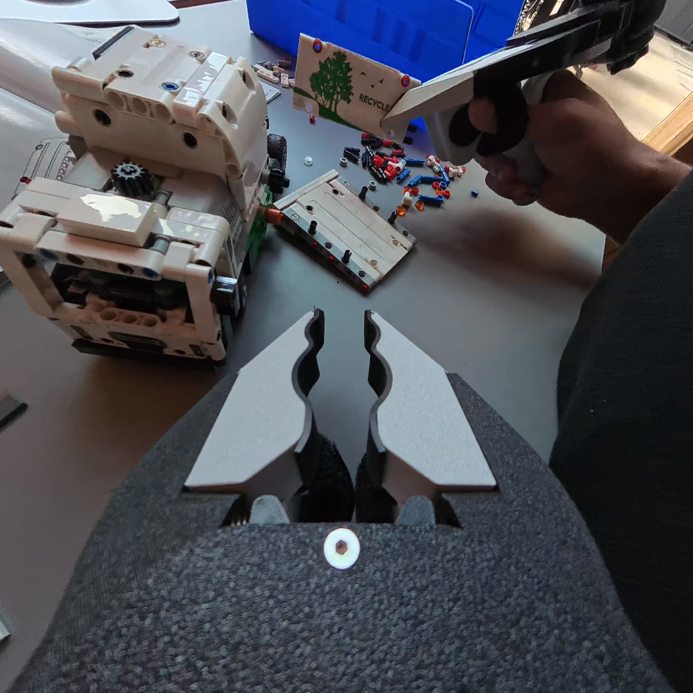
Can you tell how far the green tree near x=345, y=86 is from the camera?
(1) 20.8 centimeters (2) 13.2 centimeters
1

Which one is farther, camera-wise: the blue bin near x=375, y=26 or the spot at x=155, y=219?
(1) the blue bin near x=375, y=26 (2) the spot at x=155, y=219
1

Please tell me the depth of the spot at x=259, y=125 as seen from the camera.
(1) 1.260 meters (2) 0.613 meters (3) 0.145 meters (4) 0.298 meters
3

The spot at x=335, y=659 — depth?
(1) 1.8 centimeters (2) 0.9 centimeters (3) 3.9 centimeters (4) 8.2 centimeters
3

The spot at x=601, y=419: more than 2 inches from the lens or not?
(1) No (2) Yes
2

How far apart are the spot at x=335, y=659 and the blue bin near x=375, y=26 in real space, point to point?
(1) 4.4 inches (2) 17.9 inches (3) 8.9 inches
2

